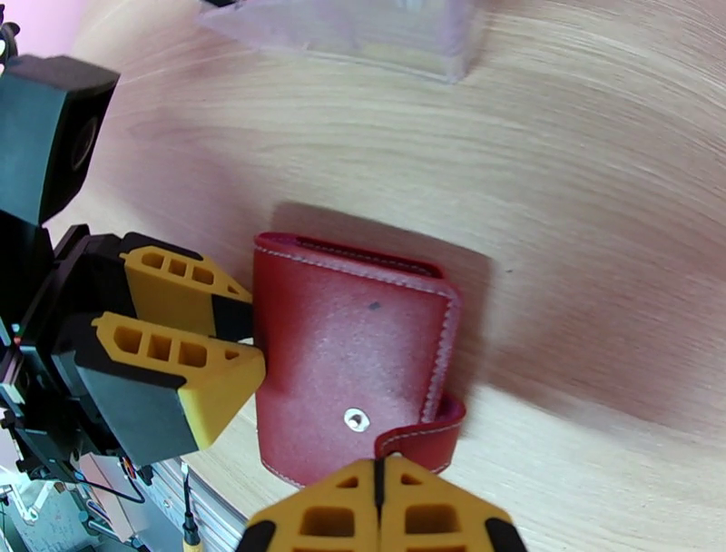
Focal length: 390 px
> How far is pixel (292, 537) from pixel (245, 257)? Answer in cm.
12.6
> At what distance from the camera does pixel (292, 537) appear? Answer in cm.
5.6
> How far from the camera would you say pixel (466, 241) is? Answer in cm.
11.1
> Between pixel (222, 260) and pixel (622, 373), which is further from where the shot was taken?
pixel (222, 260)
> how far away is pixel (399, 522) from the camera in this shot
Answer in cm.
6.2
> Depth reading at pixel (245, 257)? Answer in cm.
16.0
> Tell me the distance between the camera and pixel (398, 218). Answer in cm.
12.0
